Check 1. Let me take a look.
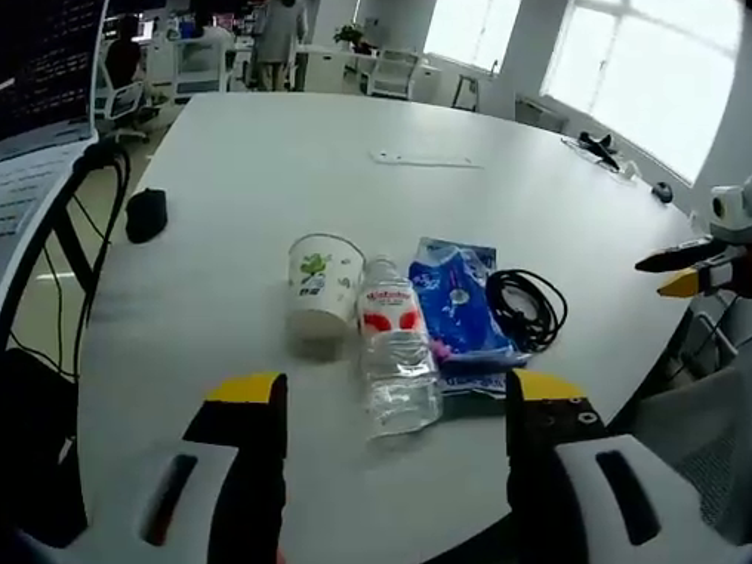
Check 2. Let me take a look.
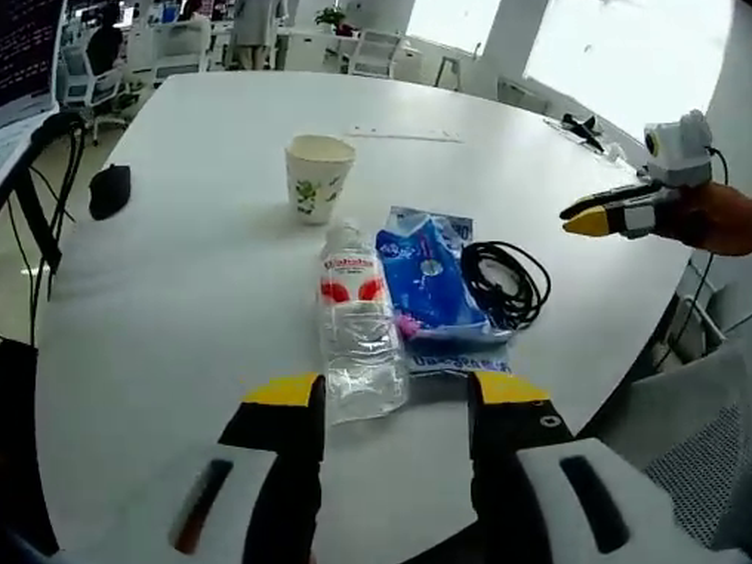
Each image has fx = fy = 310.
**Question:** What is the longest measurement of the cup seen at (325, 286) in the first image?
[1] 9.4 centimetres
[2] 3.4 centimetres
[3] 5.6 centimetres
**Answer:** 1

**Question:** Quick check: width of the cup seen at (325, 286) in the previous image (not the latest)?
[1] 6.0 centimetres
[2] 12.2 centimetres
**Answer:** 1

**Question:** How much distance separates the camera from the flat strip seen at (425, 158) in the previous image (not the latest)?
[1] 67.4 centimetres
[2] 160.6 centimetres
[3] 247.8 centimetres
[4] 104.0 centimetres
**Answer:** 1

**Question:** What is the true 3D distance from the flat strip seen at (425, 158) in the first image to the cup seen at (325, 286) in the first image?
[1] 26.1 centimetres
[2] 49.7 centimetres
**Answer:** 2

